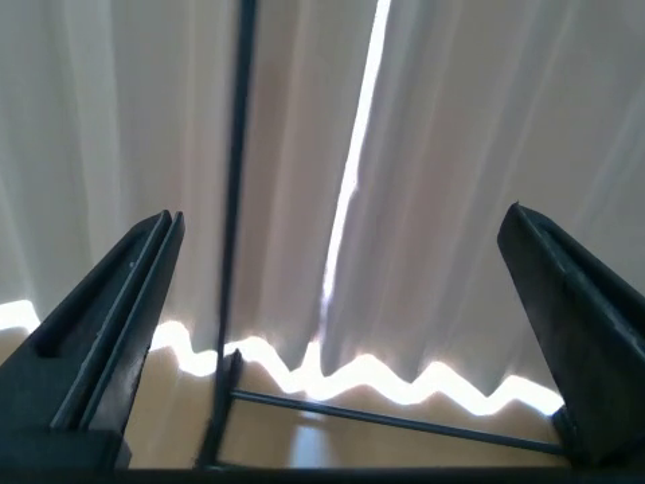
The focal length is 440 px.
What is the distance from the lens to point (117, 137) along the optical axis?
0.722m

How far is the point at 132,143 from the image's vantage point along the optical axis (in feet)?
2.409

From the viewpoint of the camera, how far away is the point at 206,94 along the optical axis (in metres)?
0.685

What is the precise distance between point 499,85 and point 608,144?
0.197 meters

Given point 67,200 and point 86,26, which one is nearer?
point 86,26

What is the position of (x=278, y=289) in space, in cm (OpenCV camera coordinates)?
(-9.4, 9.8, 91.6)

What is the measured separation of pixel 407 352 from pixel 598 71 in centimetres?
61.3

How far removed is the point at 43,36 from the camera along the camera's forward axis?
2.216 feet

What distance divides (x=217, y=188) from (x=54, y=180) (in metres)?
0.329

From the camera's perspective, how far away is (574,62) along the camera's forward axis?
0.651m

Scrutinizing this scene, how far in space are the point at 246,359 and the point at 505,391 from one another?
589mm

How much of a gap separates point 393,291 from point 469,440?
0.348 m

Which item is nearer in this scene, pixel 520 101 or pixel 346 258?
pixel 520 101

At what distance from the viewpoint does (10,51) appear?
678 millimetres

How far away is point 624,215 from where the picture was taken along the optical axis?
760 millimetres

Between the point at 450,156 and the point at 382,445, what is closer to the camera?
the point at 450,156

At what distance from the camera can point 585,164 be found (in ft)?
2.311

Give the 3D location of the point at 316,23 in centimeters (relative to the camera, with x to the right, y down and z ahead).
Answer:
(-1.1, -32.5, 65.0)

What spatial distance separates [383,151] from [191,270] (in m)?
0.456

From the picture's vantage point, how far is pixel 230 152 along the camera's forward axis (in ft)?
1.789

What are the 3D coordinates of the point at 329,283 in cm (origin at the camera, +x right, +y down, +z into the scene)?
(1.1, 7.8, 86.1)
